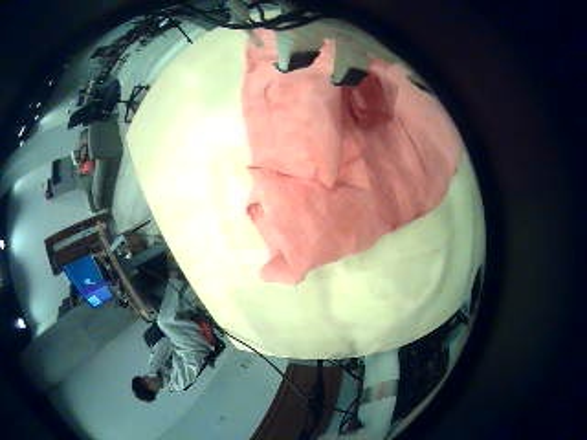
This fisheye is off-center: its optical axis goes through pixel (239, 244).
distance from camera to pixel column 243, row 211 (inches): 7.5
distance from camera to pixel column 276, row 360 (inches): 49.9
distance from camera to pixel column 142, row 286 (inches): 57.4
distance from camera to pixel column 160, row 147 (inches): 8.6
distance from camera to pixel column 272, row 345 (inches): 11.5
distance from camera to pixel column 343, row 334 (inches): 7.2
